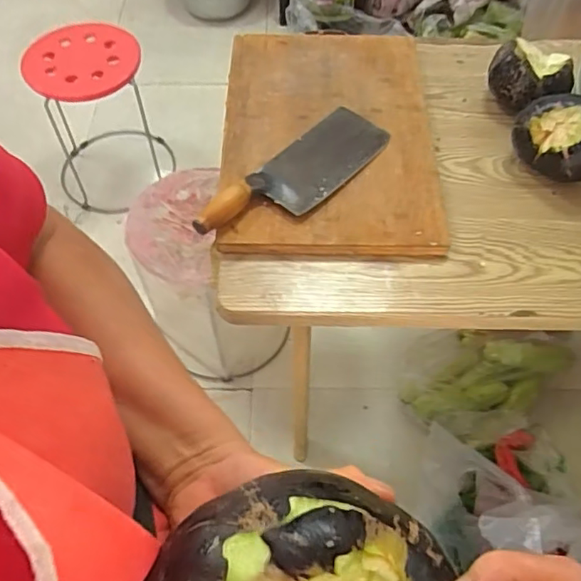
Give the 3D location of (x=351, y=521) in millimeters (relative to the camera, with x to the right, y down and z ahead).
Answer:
(24, 93, 227)

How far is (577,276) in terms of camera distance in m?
0.769

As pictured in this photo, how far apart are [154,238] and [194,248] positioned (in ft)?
0.290

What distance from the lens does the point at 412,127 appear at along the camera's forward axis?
0.899m

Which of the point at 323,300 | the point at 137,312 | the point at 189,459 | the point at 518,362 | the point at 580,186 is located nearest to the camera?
the point at 189,459

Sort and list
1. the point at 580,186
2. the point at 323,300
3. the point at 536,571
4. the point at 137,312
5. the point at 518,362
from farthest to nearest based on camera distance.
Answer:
the point at 518,362
the point at 580,186
the point at 323,300
the point at 137,312
the point at 536,571

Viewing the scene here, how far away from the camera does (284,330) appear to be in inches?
55.40

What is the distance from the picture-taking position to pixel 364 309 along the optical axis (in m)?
0.739

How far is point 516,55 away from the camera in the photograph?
87.8 centimetres

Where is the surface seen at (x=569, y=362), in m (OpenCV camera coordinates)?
(0.706, 0.183, 1.435)

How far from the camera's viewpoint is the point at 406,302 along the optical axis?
74.3 cm

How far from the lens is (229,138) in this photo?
854 millimetres

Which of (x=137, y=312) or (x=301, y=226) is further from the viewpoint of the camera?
(x=301, y=226)

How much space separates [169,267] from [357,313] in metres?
0.504

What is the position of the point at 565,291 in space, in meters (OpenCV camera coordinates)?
(0.366, 0.001, 0.754)

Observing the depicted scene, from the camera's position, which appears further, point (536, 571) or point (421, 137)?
point (421, 137)

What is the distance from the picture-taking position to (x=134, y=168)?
176.3 cm

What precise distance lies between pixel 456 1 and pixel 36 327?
203.2 cm

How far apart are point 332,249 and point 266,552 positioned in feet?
1.912

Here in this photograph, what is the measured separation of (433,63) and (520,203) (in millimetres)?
343

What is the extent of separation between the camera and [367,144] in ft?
2.807

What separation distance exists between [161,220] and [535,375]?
3.090 ft

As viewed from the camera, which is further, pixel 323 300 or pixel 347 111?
pixel 347 111
